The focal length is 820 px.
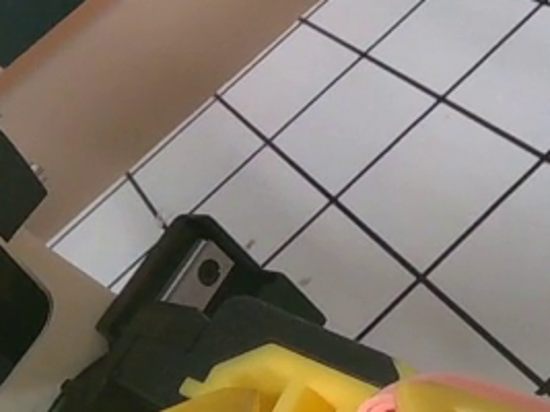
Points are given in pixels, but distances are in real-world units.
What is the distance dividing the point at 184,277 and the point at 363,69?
1.484ft

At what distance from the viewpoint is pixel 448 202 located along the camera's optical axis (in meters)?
0.48

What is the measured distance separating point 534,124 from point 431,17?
15.7 cm

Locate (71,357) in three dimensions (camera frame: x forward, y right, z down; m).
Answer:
(0.170, -0.041, 0.030)

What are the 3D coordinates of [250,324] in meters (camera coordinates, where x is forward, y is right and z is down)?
(0.153, -0.004, 0.021)

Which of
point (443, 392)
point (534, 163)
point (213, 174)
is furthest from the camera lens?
point (213, 174)

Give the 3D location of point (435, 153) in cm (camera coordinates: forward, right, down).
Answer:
(51.4, 10.2, -3.4)

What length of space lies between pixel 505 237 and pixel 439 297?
4.9 centimetres

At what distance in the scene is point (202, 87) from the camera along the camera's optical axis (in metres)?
0.72

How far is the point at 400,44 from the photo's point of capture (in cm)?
60.4

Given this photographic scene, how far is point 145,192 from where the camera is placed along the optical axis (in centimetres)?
66.4

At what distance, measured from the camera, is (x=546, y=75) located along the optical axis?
50.2cm

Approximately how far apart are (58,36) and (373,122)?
298 mm

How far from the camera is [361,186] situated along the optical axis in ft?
1.75

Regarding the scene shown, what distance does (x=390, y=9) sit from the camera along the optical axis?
63.8cm

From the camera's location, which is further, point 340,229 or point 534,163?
point 340,229

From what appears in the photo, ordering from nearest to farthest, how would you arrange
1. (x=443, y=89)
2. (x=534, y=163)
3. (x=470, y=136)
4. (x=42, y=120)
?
(x=534, y=163) < (x=470, y=136) < (x=443, y=89) < (x=42, y=120)

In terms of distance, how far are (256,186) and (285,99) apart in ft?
0.28

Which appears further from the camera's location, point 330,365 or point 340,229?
point 340,229

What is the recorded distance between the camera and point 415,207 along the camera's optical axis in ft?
1.63

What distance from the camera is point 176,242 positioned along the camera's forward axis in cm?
18.6

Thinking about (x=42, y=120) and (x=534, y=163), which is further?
(x=42, y=120)

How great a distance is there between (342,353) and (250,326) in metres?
0.02
